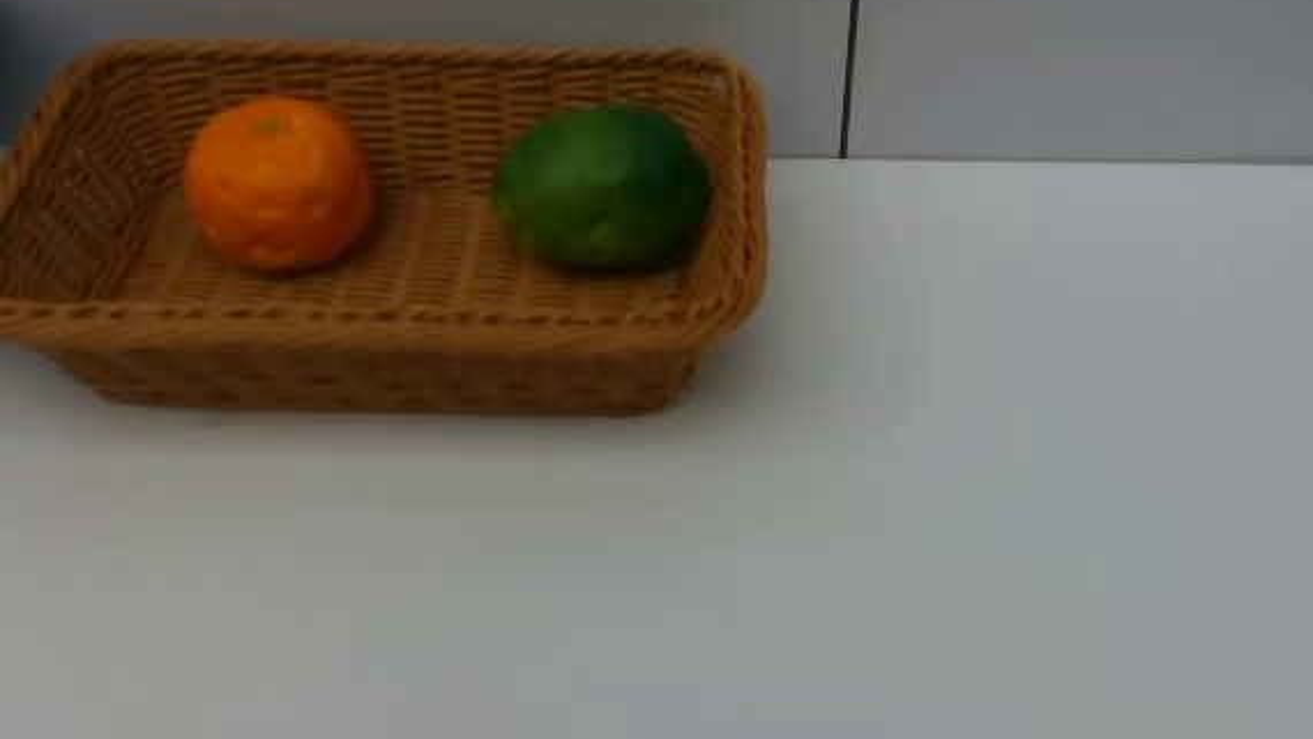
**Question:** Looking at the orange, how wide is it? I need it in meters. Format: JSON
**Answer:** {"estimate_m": 0.070}

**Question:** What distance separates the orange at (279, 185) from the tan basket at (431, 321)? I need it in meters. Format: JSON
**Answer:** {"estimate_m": 0.122}

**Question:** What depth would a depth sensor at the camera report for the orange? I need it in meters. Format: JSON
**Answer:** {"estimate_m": 0.557}

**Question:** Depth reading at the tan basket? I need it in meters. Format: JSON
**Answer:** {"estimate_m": 0.485}

